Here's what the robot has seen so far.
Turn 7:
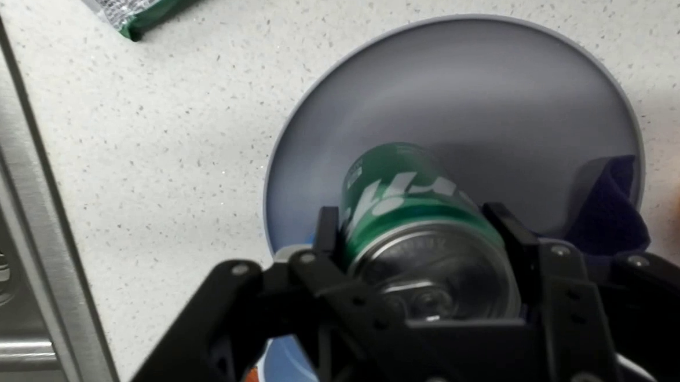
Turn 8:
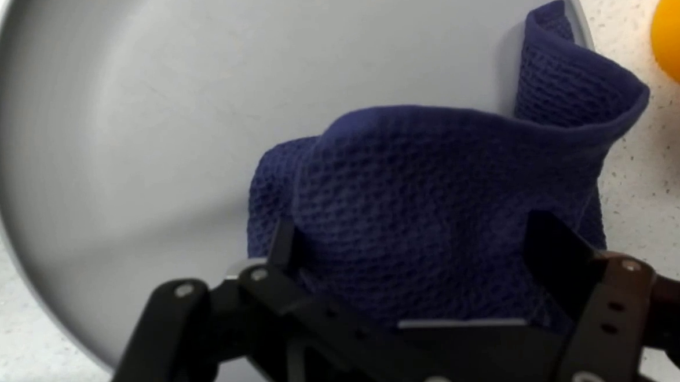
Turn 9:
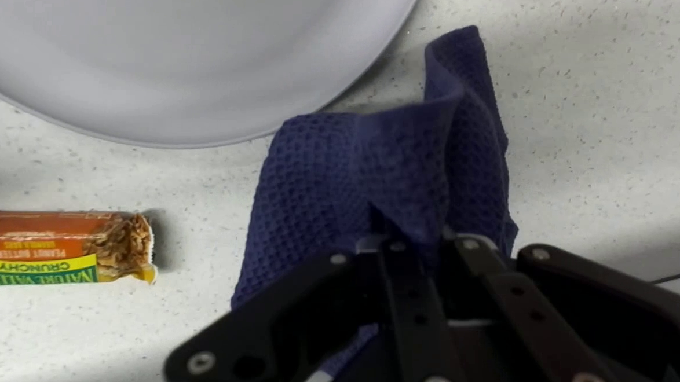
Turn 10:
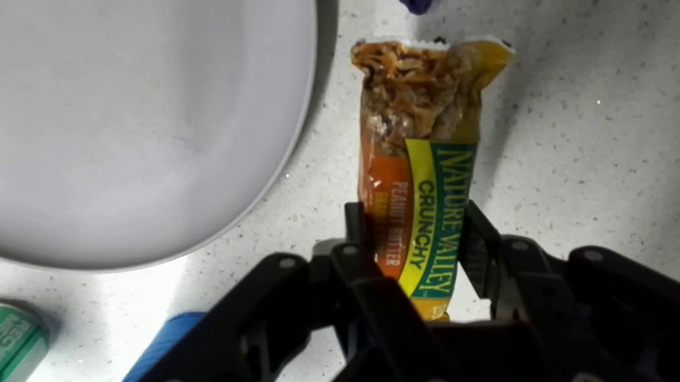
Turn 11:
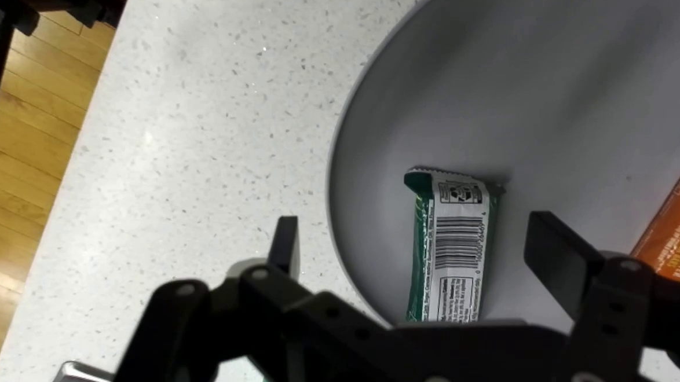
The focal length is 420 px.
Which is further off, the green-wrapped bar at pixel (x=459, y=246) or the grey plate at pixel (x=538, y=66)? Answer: The green-wrapped bar is the farther one.
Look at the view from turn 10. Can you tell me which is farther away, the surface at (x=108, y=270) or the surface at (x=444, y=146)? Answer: I think the surface at (x=108, y=270).
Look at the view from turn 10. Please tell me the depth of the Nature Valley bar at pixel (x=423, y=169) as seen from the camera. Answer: Approximately 5.4 inches.
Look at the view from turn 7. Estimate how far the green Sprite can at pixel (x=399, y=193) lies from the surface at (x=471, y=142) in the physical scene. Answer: Approximately 6.8 inches.
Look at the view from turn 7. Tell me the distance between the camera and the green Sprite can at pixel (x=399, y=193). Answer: Looks like 5.7 inches.
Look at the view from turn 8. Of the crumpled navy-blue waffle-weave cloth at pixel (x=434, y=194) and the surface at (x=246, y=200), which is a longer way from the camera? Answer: The surface at (x=246, y=200) sits farther back.
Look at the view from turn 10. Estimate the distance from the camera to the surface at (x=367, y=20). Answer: I'd estimate 7.4 inches.
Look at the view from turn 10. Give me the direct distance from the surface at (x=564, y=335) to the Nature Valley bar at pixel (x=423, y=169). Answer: Estimated: 2.6 inches.
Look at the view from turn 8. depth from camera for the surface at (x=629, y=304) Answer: Approximately 3.8 inches.
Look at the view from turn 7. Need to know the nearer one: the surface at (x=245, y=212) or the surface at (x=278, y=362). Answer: The surface at (x=278, y=362), it seems.
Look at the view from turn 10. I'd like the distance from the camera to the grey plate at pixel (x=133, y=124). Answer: Around 8.4 inches.
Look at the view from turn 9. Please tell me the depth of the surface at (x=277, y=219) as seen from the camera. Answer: I'd say 6.6 inches.
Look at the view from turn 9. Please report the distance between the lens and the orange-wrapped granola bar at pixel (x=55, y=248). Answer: 9.3 inches from the camera.
